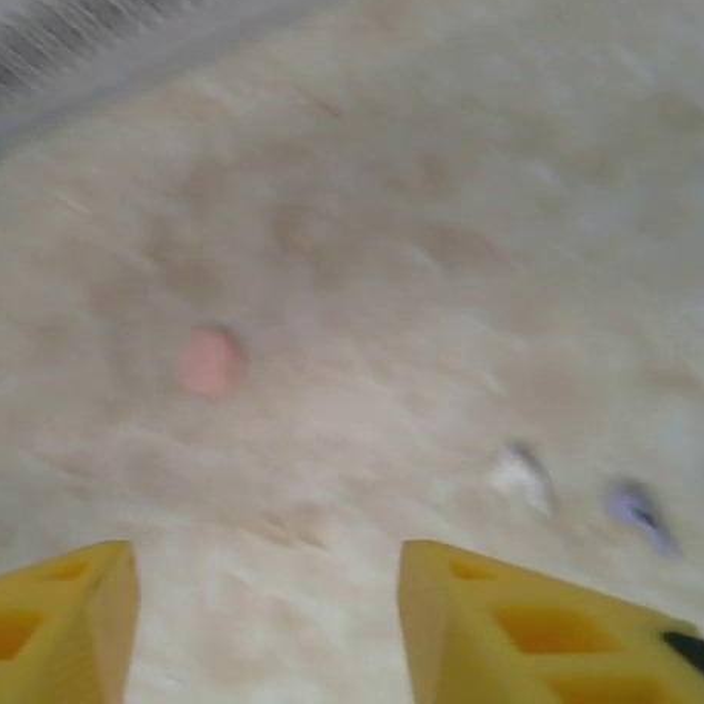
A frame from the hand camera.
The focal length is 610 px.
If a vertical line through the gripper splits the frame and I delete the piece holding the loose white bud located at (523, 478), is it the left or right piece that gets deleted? right
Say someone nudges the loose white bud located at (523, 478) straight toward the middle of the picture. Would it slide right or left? left
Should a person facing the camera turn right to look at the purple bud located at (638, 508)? no
